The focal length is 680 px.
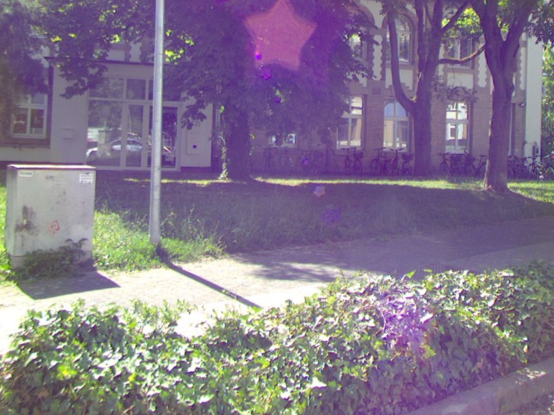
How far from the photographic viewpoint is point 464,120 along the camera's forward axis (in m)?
29.4

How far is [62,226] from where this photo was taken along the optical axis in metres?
6.82

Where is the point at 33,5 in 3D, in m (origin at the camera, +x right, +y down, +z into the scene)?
(-6.52, -5.19, 17.74)

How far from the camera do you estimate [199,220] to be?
31.5 feet

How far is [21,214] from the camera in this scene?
6567 millimetres

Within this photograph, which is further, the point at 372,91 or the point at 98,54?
the point at 372,91

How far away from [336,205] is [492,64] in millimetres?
5037

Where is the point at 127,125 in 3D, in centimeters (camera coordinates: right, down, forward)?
(-573, -302, 2585)

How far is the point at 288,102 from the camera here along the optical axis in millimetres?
13749

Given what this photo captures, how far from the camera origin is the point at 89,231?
8.05m

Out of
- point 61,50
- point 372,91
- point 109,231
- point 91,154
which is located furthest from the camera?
point 372,91

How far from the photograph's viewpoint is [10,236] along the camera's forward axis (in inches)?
262

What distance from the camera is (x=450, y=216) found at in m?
11.3

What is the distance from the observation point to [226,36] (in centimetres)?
1417

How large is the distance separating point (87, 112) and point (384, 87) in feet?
39.5

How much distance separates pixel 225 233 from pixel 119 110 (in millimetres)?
18555

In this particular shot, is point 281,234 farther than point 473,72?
No

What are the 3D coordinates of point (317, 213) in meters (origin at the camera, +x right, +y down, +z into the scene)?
(0.61, 0.08, 10.35)

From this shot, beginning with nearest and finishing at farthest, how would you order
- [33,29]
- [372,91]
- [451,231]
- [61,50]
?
[451,231]
[61,50]
[33,29]
[372,91]

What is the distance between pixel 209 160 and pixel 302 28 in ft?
34.9

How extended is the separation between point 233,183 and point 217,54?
5564 millimetres

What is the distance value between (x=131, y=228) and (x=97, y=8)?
9563 millimetres

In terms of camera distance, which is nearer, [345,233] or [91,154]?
[345,233]
